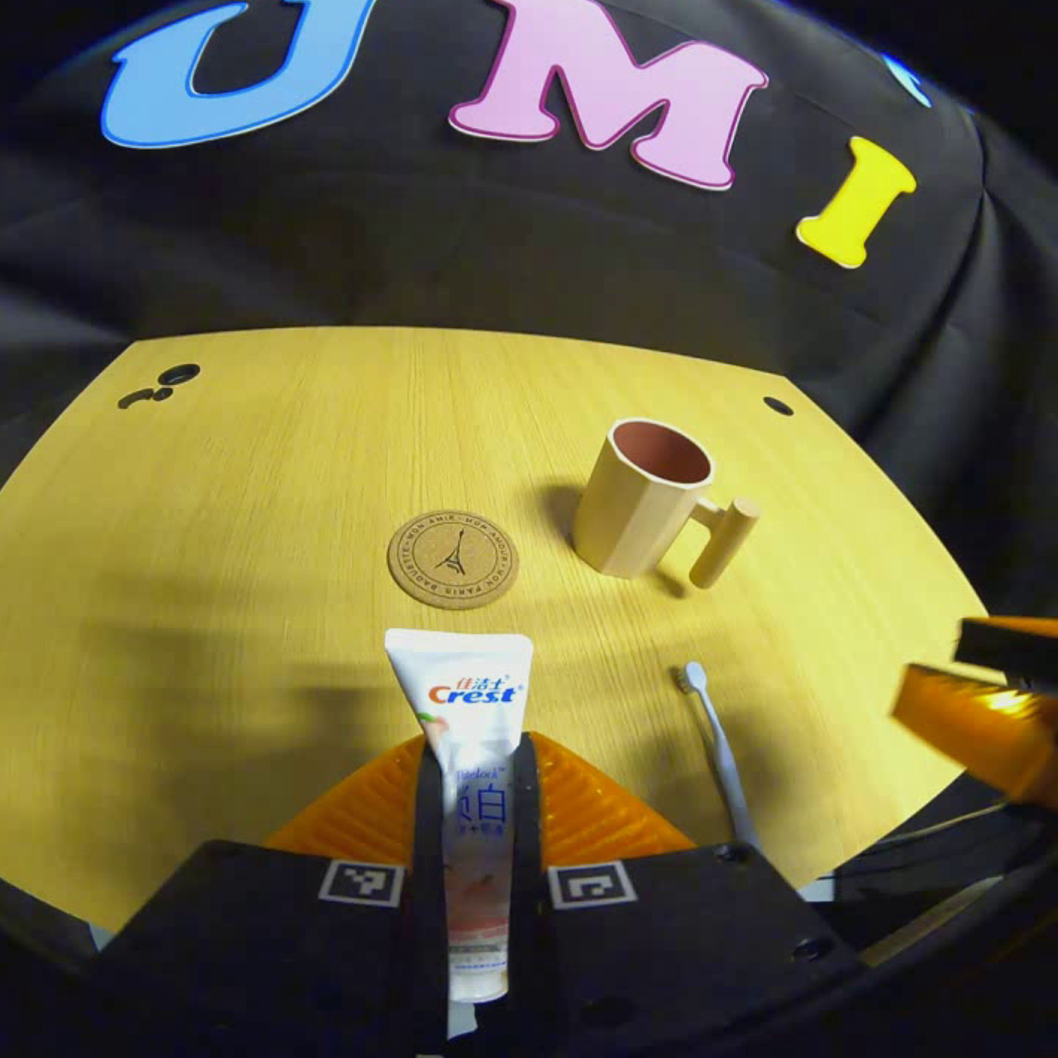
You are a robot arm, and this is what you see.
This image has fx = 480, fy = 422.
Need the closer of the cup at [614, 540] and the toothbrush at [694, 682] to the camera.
The toothbrush.
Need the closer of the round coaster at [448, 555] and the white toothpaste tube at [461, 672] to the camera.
The white toothpaste tube.
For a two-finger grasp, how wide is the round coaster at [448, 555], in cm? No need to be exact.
9 centimeters.
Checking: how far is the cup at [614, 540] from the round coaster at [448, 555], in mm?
118 millimeters.
